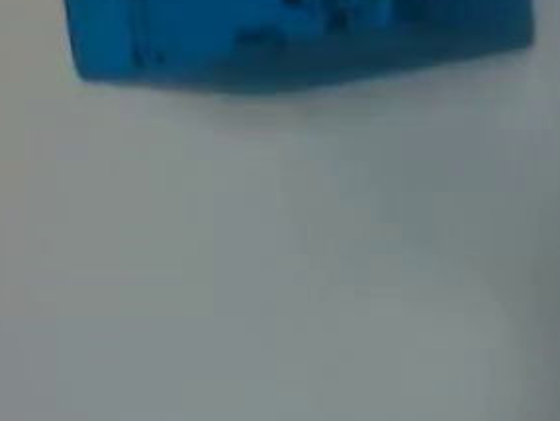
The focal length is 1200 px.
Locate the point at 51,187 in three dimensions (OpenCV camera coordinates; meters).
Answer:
(-0.047, -0.005, 0.256)

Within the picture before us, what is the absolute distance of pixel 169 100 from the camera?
241 mm

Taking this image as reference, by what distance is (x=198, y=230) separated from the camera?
23.8cm

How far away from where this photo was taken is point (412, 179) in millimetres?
206

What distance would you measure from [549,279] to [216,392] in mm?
78

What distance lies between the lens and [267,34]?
154mm

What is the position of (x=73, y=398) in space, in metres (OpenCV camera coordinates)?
(-0.044, 0.040, 0.257)

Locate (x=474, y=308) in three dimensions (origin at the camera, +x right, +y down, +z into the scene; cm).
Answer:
(3.2, 1.6, 19.8)

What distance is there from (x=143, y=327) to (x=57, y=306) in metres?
0.022

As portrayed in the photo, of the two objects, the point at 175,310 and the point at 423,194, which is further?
the point at 175,310

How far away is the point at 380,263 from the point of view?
0.210 m

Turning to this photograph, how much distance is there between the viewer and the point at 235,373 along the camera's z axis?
0.765 feet

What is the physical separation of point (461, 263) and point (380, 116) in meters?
0.030

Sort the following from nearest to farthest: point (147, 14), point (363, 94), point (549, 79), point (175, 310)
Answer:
point (147, 14) < point (549, 79) < point (363, 94) < point (175, 310)

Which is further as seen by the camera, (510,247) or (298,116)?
(298,116)

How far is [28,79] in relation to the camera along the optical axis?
25.4 centimetres

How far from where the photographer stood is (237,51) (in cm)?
15.7

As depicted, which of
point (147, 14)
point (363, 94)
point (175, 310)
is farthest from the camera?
point (175, 310)

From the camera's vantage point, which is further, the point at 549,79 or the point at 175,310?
the point at 175,310

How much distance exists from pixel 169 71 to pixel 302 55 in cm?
1.8

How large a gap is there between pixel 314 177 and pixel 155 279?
0.045 metres

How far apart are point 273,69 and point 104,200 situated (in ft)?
0.270

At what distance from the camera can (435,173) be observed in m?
0.203
